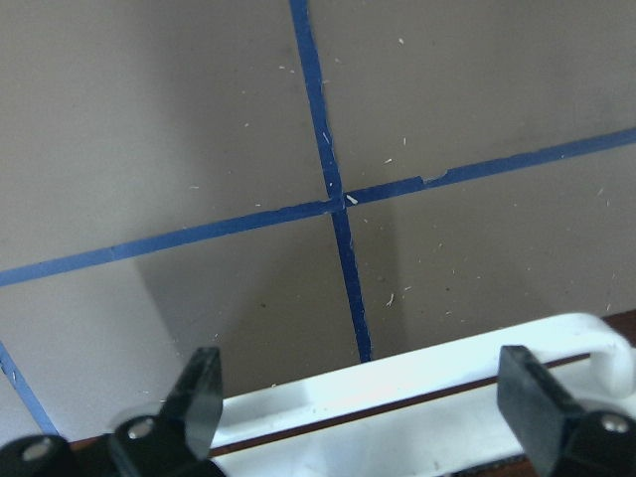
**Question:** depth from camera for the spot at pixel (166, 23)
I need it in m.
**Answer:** 0.237 m

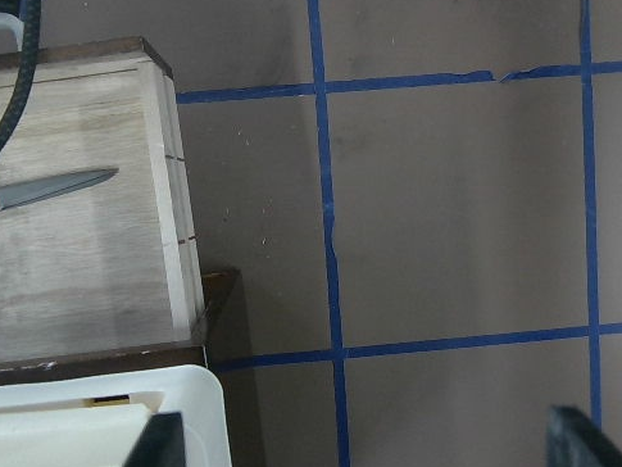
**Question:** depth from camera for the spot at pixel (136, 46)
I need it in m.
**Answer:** 0.347 m

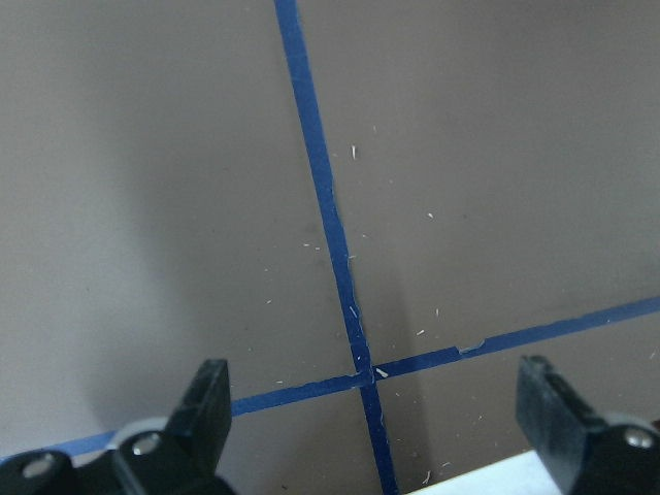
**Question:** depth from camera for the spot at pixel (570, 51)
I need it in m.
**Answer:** 0.234 m

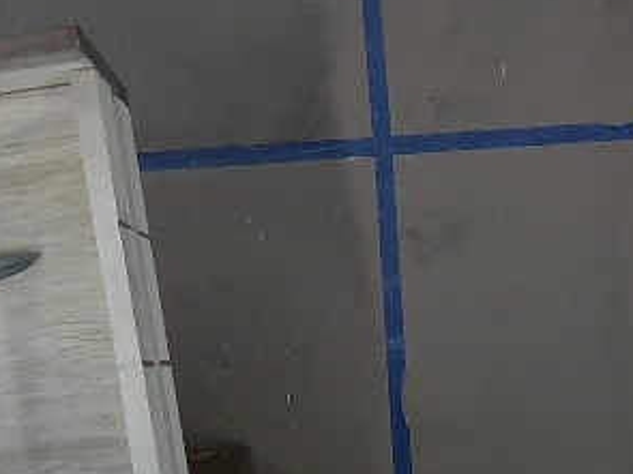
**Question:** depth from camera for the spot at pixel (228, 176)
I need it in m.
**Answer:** 0.531 m

